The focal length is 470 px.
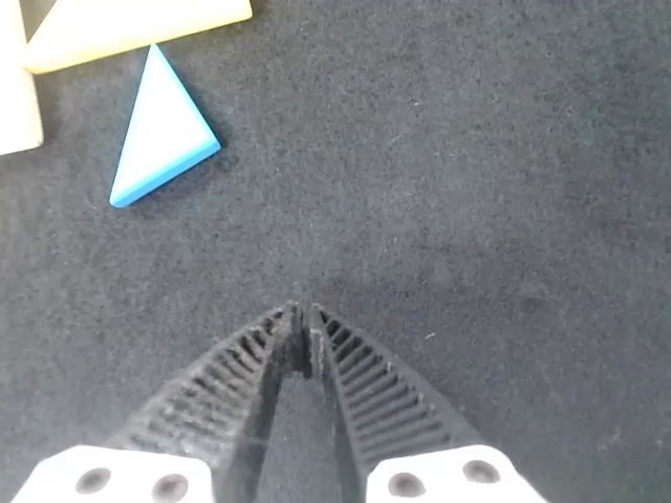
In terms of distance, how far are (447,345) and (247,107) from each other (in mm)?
88

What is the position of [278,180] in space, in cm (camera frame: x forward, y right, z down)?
(13.6, -1.5, -1.8)

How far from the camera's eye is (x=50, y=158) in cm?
13.7

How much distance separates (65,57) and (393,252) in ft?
0.368

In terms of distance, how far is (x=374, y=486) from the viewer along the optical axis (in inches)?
2.83

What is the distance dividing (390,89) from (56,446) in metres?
0.137

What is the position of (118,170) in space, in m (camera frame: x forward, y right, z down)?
(0.132, -0.058, -0.020)

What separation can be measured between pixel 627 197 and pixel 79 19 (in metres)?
0.167

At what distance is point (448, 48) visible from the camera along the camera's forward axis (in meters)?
0.141

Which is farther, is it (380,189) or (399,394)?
(380,189)

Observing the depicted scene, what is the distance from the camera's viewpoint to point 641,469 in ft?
0.420

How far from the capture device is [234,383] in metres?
0.095

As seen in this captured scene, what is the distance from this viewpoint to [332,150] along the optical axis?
0.449 ft

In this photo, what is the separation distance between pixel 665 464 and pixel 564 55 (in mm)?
119

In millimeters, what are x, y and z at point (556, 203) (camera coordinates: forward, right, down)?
(134, 64, -11)

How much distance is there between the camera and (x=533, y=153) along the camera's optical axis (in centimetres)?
13.6

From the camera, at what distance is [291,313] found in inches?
4.73

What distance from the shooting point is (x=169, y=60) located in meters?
0.143

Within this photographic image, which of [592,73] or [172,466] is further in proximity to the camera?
[592,73]

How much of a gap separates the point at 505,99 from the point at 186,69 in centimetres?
9.4
